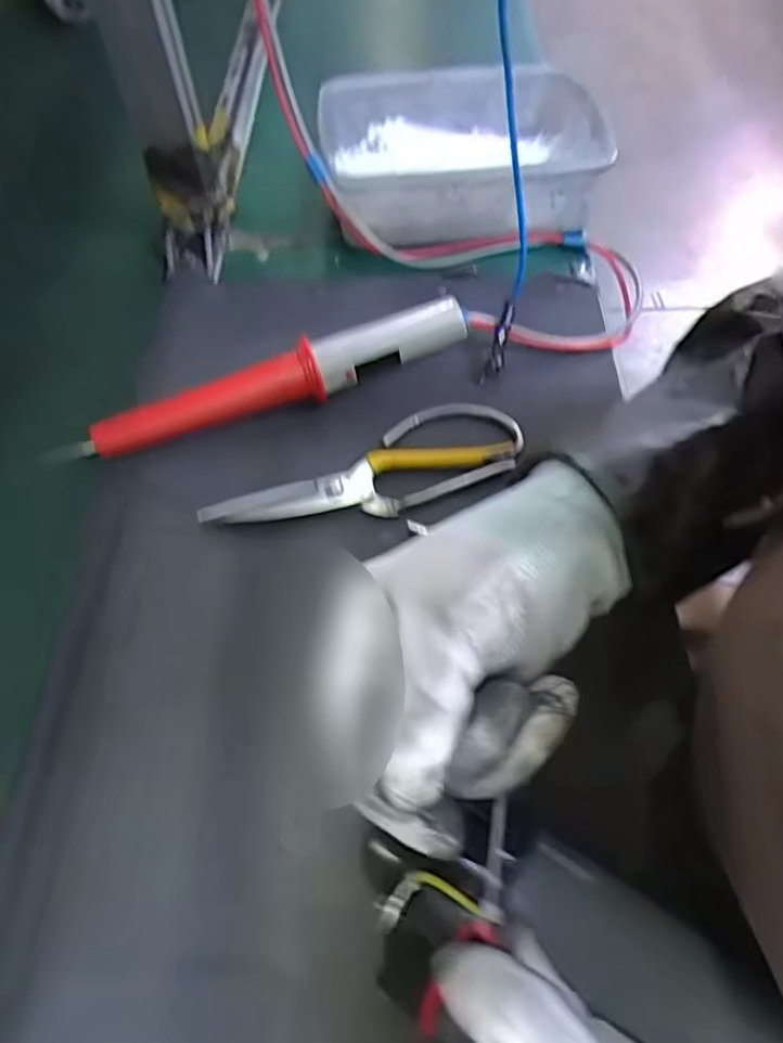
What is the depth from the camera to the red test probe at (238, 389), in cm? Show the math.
Opposite edges: (49, 461), (454, 297)
True span across the line of sight ≈ 28.3 cm
Span in the image = √((454 − 49)² + (461 − 297)²) = 437 px
Focal length ≈ 670 px
Depth = focal length × true span / span in the image = 670 × 28.3 / 437 = 43.4 cm
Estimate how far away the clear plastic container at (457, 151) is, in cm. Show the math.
Opposite edges: (327, 166), (616, 146)
True span across the line of sight ≈ 24.1 cm
Span in the image = √((616 − 327)² + (166 − 146)²) = 290 px
Depth = focal length × true span / span in the image = 670 × 24.1 / 290 = 55.7 cm
